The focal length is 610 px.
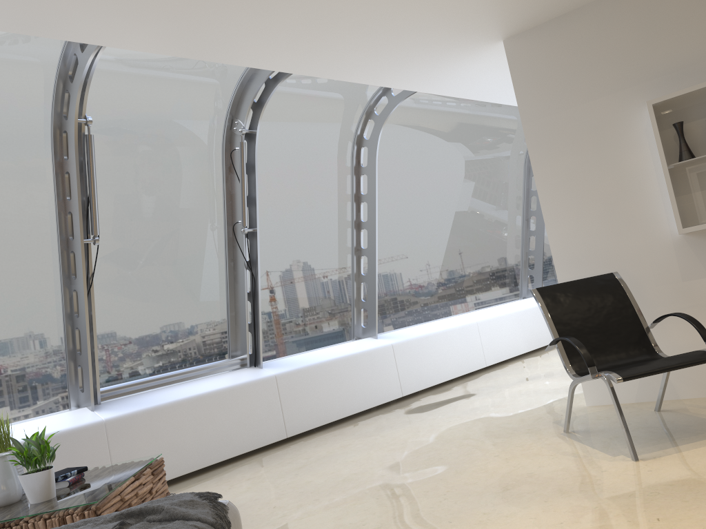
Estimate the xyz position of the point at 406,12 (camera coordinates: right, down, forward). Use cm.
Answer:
(35, -166, 402)

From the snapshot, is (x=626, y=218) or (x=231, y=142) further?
(x=231, y=142)

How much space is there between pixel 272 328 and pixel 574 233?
304 centimetres

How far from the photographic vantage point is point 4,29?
10.8 feet

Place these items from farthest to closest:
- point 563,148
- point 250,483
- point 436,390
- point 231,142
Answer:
point 436,390 → point 231,142 → point 563,148 → point 250,483

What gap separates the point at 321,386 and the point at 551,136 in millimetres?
3049

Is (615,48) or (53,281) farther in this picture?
(53,281)

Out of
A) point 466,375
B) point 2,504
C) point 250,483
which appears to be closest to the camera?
point 2,504

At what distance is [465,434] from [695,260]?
1.99 m

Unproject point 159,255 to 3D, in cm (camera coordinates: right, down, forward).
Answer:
(-165, -8, 523)

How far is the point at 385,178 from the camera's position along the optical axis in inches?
277

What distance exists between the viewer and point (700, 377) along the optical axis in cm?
416

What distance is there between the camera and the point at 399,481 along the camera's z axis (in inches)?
143

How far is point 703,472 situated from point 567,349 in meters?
1.16

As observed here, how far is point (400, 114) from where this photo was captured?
6821 mm

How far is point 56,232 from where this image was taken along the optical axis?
15.2ft

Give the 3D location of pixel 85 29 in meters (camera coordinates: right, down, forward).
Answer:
(-1.51, -1.33, 3.45)

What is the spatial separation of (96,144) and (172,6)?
1.78m

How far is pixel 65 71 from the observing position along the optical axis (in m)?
4.33

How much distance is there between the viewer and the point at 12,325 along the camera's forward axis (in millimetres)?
4497

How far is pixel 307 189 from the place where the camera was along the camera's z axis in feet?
20.6

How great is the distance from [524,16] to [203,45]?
230 centimetres

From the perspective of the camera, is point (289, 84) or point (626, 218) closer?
point (626, 218)
